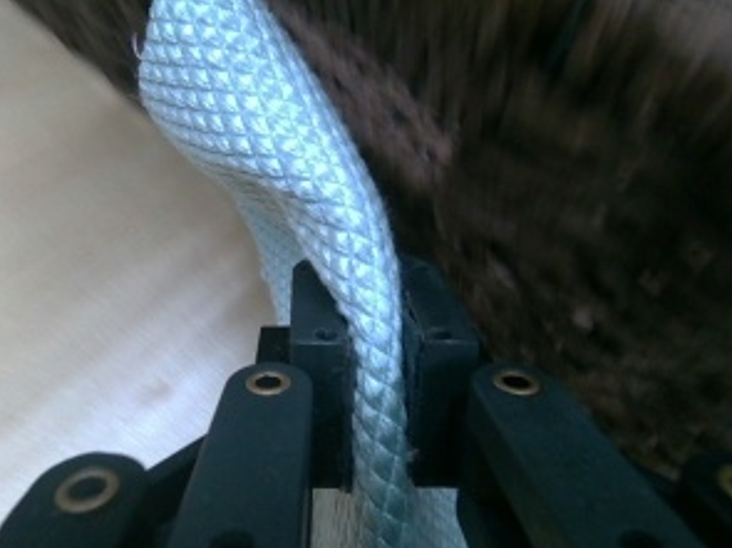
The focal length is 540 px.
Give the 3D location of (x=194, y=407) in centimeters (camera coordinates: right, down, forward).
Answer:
(-4.8, 3.7, 14.5)

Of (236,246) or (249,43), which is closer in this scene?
(249,43)

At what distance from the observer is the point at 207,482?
2.13 inches

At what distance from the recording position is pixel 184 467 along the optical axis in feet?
0.219

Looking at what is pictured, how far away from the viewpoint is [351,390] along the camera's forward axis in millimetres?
82

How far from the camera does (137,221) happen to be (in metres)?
0.162

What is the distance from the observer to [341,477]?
8.2 cm

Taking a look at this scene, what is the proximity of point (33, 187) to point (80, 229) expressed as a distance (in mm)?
23

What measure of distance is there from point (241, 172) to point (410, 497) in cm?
5.9

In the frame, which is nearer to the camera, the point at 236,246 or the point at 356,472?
the point at 356,472

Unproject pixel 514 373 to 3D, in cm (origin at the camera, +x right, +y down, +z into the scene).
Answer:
(2.0, 1.3, 7.6)

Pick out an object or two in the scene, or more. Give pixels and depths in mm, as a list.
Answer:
- white quilted strip (289, 157): 85 mm

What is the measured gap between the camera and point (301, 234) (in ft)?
0.295

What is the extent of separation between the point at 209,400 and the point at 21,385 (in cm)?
5.2

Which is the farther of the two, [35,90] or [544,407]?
[35,90]

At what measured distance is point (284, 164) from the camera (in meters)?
0.085

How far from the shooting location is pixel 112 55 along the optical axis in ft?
0.527
